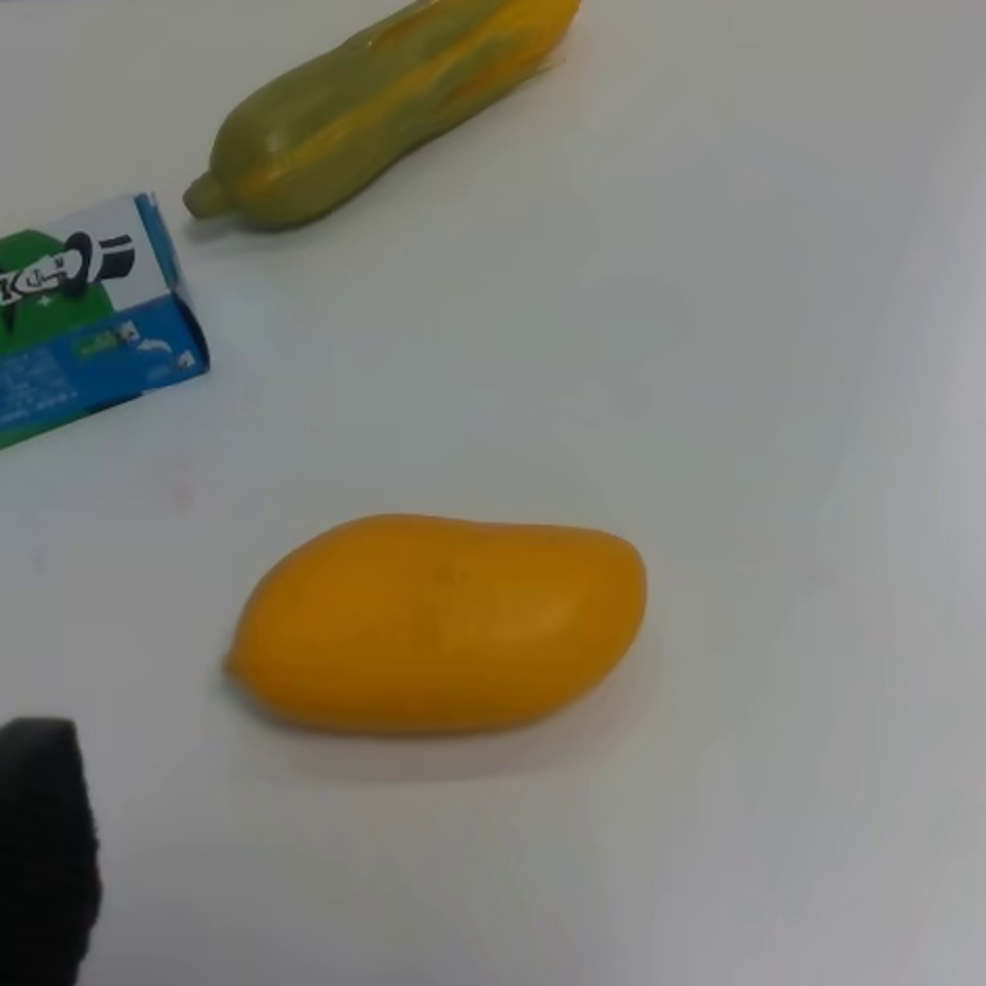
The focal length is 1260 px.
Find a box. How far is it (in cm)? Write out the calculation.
Location: (55, 330)
Edge pixels: (7, 235), (73, 421)
Size in the image = √((73 − 7)² + (421 − 235)²) = 197 px
Real size ≈ 7.1 cm
Distance = focal length × real size / size in the image = 1260 × 7.1 / 197 = 45.4 cm
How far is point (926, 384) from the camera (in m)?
0.457
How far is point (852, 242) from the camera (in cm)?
50.1
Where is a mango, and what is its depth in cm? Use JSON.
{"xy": [437, 624], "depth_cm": 34.9}
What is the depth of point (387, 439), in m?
0.457
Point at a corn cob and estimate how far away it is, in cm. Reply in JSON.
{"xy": [380, 99], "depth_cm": 50.5}
